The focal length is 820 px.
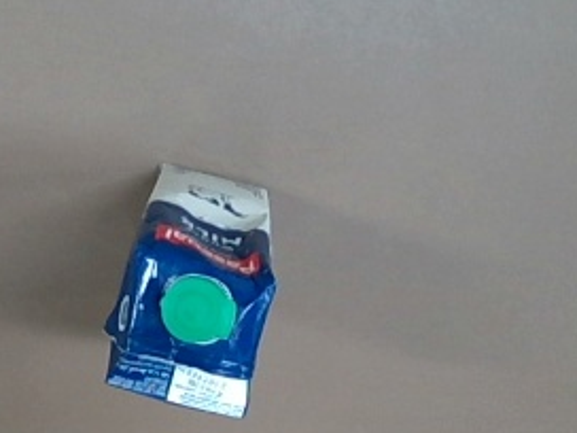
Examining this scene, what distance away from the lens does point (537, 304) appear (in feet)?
2.00

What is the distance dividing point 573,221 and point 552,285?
4.7 cm

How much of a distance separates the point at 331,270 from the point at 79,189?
0.610ft

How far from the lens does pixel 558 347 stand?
61.9 centimetres

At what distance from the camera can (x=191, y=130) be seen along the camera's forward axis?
0.56 meters

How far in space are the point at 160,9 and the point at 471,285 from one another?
0.29 m

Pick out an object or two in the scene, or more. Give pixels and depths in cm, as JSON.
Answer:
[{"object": "milk", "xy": [198, 315], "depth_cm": 37.4}]

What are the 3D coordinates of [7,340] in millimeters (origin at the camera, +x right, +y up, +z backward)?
(-204, -90, -574)

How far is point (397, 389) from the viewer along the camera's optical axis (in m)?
0.61

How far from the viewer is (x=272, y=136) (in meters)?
0.56

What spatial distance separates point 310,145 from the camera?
0.57 meters

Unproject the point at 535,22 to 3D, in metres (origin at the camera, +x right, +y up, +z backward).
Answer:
(0.160, 0.126, -0.569)

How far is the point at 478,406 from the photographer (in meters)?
0.62

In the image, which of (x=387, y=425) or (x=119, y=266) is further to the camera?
(x=387, y=425)

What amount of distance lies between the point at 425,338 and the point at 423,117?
158 mm

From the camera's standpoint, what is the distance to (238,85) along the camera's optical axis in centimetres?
55.6

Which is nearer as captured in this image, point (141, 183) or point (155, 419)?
point (141, 183)
